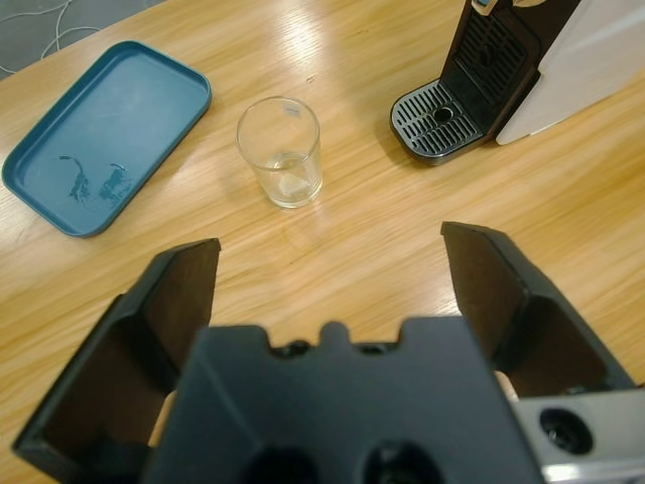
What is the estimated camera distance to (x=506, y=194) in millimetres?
318

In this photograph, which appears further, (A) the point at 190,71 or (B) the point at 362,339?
(A) the point at 190,71

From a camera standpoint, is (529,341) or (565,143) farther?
(565,143)

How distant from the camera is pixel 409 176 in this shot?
32.9 cm

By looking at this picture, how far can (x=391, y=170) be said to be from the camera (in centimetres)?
33.1

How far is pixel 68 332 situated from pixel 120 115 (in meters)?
0.259

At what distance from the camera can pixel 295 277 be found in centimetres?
30.8

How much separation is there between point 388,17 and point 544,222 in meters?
0.320

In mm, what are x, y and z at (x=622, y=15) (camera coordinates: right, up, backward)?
(207, 174, -195)

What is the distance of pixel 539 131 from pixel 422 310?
0.792 feet

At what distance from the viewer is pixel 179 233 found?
32.5cm

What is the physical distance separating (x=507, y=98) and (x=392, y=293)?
7.97 inches

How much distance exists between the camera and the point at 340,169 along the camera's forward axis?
13.19 inches

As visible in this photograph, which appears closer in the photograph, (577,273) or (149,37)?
(577,273)

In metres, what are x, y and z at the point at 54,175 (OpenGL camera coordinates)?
(-0.325, 0.101, -0.349)

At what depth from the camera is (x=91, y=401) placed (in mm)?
61

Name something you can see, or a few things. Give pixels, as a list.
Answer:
- glass (280, 151)

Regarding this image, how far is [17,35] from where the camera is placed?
1.435 m
